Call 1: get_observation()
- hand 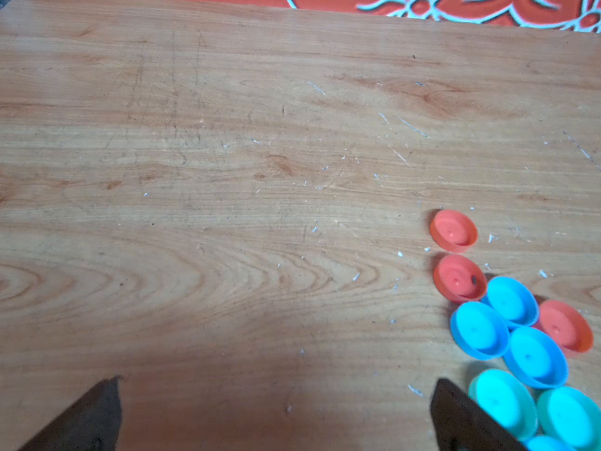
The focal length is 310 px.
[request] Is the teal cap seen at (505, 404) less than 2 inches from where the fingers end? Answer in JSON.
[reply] {"answer": false}
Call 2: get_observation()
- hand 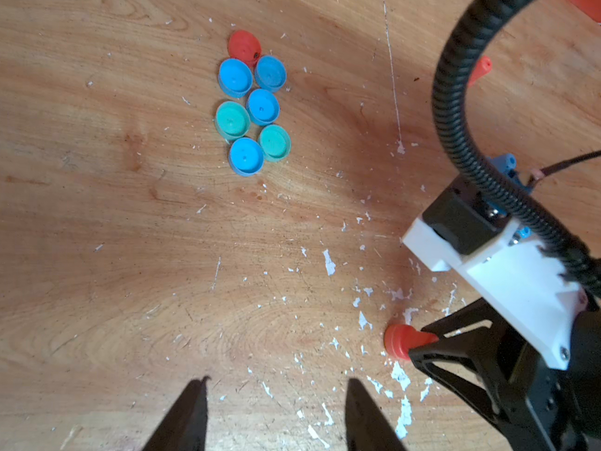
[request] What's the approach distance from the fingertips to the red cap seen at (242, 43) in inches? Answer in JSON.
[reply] {"answer_in": 8.7}
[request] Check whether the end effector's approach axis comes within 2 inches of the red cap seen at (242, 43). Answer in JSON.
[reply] {"answer": false}
